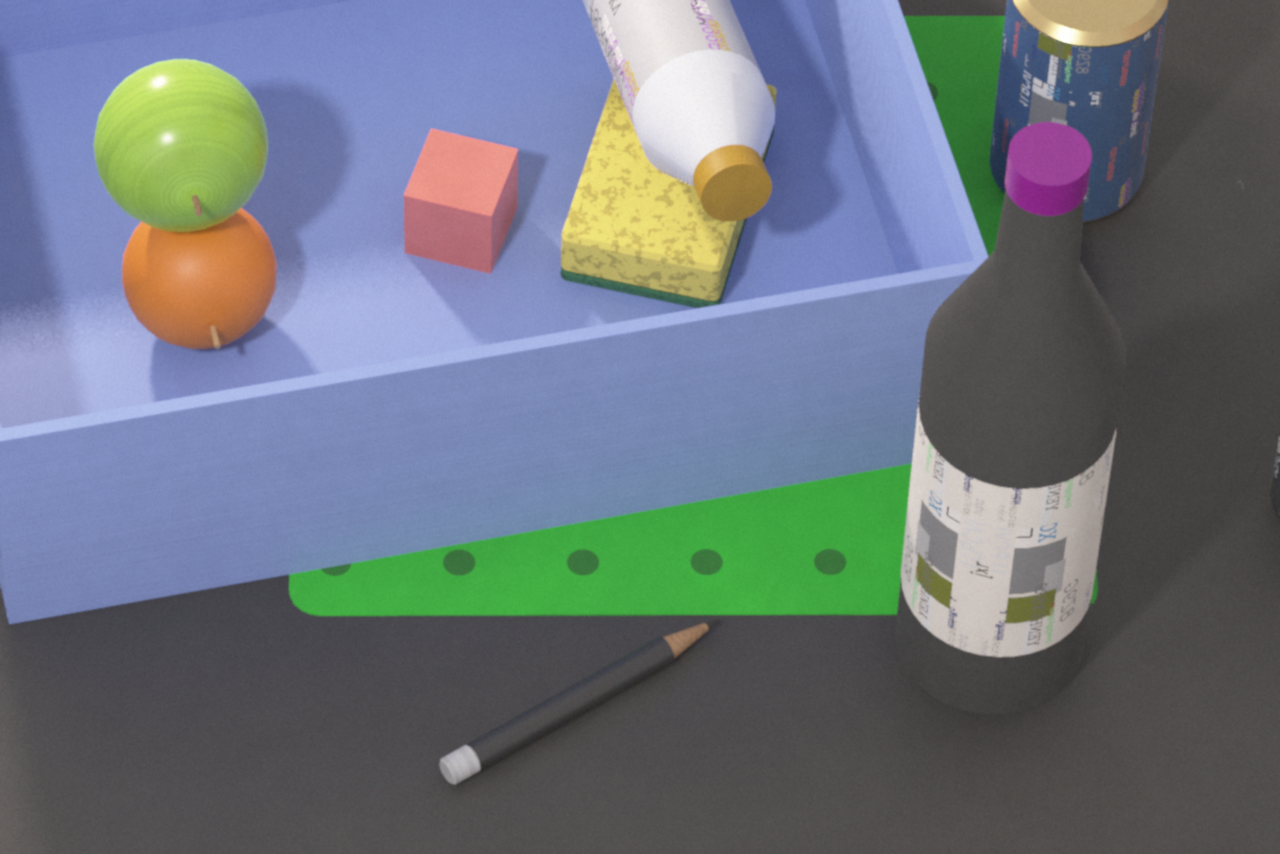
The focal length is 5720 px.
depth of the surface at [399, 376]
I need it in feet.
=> 7.3 feet
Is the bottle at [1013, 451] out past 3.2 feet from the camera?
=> yep
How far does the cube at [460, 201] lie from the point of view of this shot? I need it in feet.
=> 7.8 feet
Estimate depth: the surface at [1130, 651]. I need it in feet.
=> 7.5 feet
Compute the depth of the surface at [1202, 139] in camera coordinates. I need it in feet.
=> 8.1 feet
